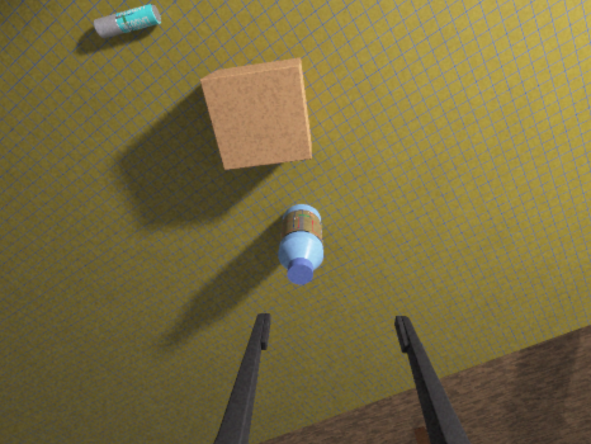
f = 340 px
Which of the two, the spot at 29,165 or the box @ 259,113, is further from the camera?
The spot at 29,165
From the camera's viewpoint, is the battery @ 127,20 closer in than the spot at 317,306? Return a boolean.
True
Report the depth value at the bottle @ 301,242.
15.8 inches
How far is the spot at 360,13 from me, looking through this camera?
13.9 inches
How much distance separates the camera from the spot at 289,355?
25.4 inches
